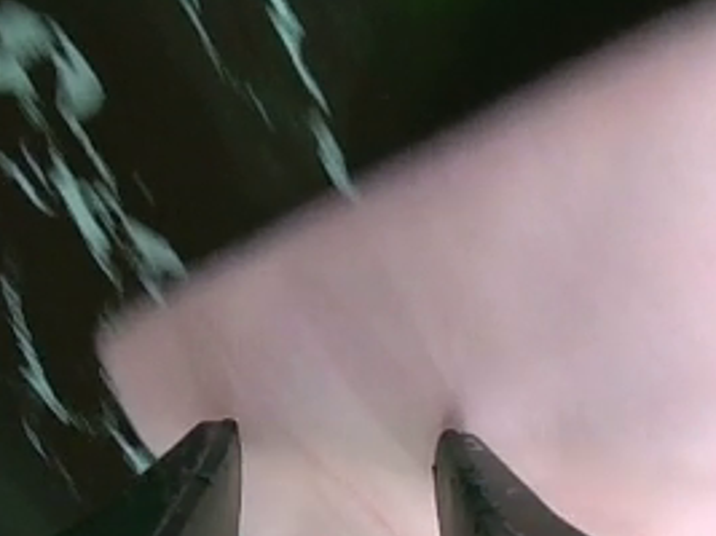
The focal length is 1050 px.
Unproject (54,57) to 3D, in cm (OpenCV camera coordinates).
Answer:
(-4.3, -3.0, 15.1)

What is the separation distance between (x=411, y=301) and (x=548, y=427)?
2.7 cm

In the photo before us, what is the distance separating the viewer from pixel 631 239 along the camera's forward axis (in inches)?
5.21

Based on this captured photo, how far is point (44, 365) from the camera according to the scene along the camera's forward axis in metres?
0.183

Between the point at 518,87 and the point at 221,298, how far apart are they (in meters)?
0.058

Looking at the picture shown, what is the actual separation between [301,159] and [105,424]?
6.9 centimetres

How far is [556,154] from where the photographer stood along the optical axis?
131 mm

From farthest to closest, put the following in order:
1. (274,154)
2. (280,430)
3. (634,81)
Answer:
(280,430) > (274,154) > (634,81)

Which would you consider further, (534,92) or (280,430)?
(280,430)

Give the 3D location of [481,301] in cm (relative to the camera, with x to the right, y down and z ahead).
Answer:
(1.7, 0.5, 14.4)

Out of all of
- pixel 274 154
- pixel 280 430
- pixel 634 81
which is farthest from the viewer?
pixel 280 430

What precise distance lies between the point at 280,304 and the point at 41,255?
43mm

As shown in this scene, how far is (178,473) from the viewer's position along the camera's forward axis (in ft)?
0.392

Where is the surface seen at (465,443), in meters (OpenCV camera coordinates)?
(0.014, 0.024, 0.139)

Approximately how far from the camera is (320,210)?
147mm

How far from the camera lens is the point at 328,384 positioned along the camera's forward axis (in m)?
0.160

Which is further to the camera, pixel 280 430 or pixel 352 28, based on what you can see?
pixel 280 430

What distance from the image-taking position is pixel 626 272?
0.442 feet

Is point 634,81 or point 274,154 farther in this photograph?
point 274,154

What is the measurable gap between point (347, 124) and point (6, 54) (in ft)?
0.175

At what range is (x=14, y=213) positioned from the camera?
16.8 cm

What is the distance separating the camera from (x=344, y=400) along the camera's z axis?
16.1 cm
